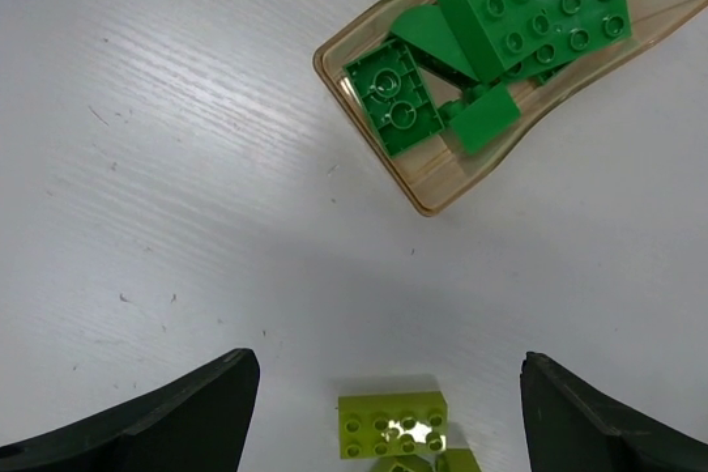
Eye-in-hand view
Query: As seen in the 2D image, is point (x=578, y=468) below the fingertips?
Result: yes
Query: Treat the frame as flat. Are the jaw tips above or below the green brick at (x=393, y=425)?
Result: above
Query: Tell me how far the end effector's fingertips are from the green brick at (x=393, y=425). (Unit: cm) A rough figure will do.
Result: 15 cm
